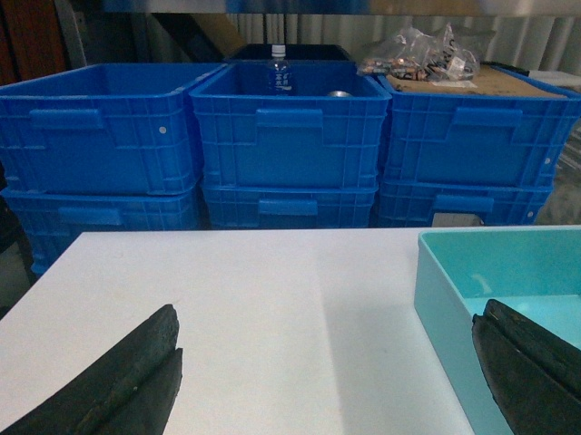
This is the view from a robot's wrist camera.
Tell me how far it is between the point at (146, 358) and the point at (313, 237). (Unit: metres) The distance is about 0.516 m.
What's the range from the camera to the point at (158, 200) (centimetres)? Approximately 59.4 cm.
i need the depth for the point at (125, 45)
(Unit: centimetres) Depth: 109.8 cm.
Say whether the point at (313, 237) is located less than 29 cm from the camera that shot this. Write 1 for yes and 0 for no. 0
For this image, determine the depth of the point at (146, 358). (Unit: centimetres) The depth is 8.5 cm.
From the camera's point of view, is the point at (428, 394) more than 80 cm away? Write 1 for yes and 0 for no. 0
